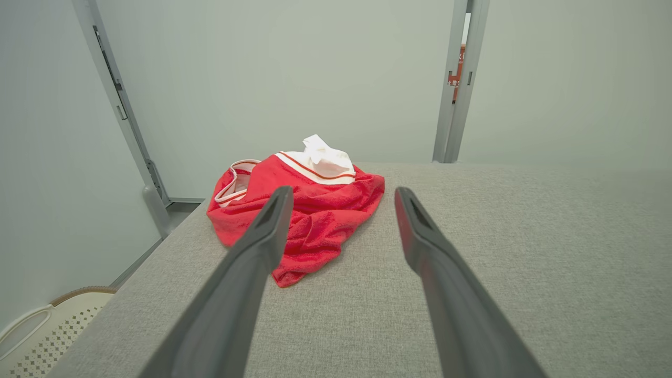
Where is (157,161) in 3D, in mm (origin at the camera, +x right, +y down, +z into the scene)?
(-636, -69, 894)

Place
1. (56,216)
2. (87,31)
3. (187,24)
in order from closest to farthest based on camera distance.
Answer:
(56,216)
(87,31)
(187,24)

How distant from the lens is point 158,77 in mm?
753

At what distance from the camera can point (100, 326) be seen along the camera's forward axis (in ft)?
0.76

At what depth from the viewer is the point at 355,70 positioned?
0.70 m

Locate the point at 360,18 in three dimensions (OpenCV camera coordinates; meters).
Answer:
(0.059, -0.411, 0.639)

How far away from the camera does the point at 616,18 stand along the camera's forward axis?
57.4 centimetres

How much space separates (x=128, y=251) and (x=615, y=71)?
1.34 meters

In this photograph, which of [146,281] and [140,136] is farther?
[140,136]

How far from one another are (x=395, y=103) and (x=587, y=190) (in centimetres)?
47.6

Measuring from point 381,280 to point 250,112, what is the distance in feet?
2.25

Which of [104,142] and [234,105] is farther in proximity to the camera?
[234,105]

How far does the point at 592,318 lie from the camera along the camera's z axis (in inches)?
8.04

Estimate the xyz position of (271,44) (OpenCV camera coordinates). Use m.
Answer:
(-0.178, -0.370, 0.686)

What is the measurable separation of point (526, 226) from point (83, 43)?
861 mm

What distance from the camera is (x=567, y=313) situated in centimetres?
21.0

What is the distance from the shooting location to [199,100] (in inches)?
30.55

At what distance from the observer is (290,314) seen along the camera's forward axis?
0.23 metres

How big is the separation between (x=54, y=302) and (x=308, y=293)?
1.949 feet

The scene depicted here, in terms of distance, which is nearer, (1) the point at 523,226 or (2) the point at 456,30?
(1) the point at 523,226

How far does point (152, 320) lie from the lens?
0.23m

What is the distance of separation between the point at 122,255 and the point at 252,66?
60.0 centimetres

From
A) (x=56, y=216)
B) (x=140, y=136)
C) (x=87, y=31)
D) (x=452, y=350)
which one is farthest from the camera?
(x=140, y=136)
